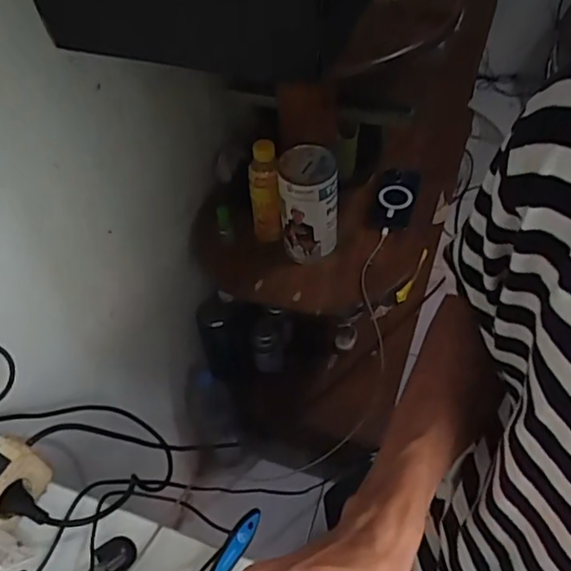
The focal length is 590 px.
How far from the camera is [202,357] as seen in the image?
115.2 cm

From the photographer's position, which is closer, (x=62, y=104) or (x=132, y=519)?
(x=132, y=519)

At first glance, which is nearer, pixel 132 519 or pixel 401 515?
pixel 401 515

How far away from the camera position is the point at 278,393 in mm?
1261

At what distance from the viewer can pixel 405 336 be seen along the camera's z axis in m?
1.387

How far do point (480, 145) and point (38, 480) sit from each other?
186.7 centimetres

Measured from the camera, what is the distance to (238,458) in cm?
132.0

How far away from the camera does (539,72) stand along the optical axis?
2283 millimetres

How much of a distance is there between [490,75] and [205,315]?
1.623 m

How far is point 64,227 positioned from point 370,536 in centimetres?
72.9

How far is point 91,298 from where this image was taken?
993mm

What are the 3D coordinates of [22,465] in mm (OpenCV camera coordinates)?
(-236, 162, 532)

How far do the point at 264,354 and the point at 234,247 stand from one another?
0.957 feet

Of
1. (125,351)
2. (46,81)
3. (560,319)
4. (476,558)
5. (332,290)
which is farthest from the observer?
(125,351)

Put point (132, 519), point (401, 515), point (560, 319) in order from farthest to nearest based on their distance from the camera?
point (132, 519) > point (401, 515) > point (560, 319)

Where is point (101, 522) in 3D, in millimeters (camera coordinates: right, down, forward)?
(-166, 215, 536)

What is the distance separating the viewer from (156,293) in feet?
3.454

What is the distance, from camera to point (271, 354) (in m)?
1.202

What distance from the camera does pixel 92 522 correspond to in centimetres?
52.9

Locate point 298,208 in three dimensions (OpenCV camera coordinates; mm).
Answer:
(18, -113, 865)

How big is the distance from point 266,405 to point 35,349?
1.599 feet

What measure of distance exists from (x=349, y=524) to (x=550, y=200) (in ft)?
0.744

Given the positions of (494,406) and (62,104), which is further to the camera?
(62,104)
